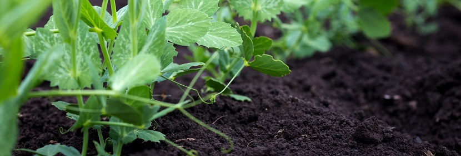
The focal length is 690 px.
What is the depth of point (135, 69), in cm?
44.1
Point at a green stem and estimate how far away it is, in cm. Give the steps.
Location: (96, 93)
Opposite edges: (28, 93), (174, 104)
Size in the image = sqrt((174 - 28)^2 + (104 - 93)^2) = 146 px
Physical size ≈ 9.0 cm
Distance = focal length * physical size / size in the image = 690 * 9.0 / 146 = 42.5 cm
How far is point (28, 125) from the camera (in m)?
0.615
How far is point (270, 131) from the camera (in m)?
0.569
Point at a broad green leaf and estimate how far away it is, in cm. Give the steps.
Location: (82, 66)
Opposite edges: (59, 88), (93, 35)
Size in the image = sqrt((93 - 59)^2 + (88 - 35)^2) = 63 px
Physical size ≈ 4.2 cm
Distance = focal length * physical size / size in the image = 690 * 4.2 / 63 = 46.0 cm
